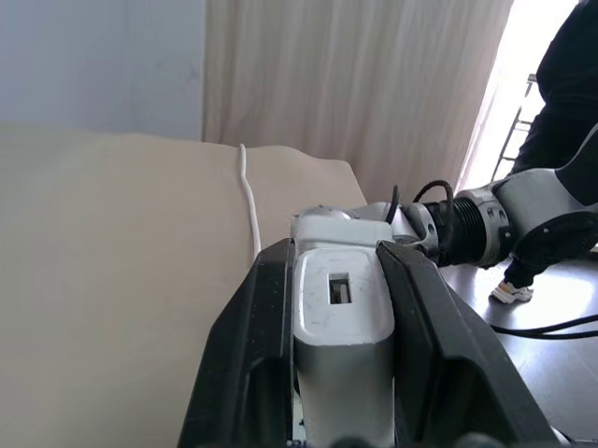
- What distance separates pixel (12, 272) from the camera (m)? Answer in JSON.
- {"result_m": 0.294}
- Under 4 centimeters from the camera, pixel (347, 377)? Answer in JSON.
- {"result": false}
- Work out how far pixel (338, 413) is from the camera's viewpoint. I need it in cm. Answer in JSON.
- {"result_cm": 7.9}
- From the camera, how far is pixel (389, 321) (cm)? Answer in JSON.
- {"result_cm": 7.3}
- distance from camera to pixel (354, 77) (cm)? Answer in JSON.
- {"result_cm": 158.8}
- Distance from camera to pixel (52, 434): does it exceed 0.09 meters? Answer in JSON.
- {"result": true}
